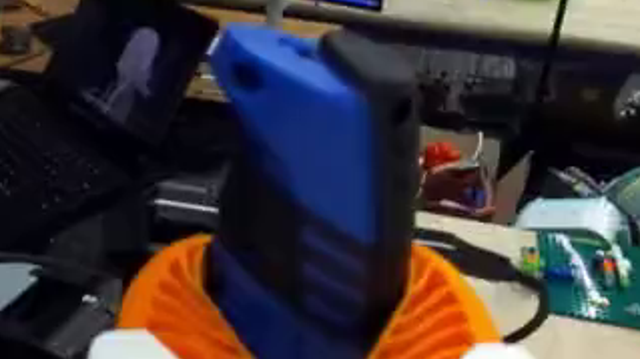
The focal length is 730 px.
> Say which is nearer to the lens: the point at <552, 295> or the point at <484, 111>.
Looks like the point at <552, 295>.
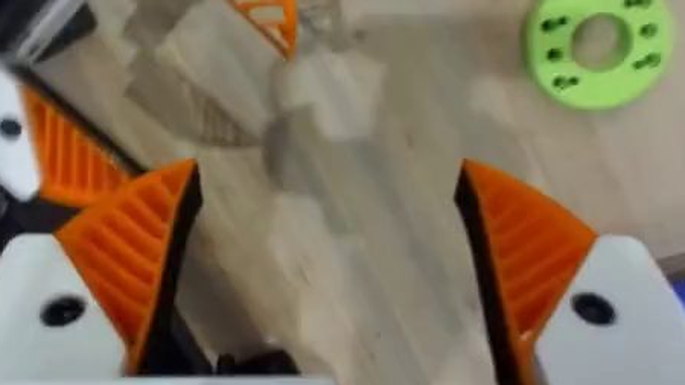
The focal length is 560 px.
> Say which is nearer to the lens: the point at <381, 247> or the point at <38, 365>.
Looks like the point at <38, 365>.
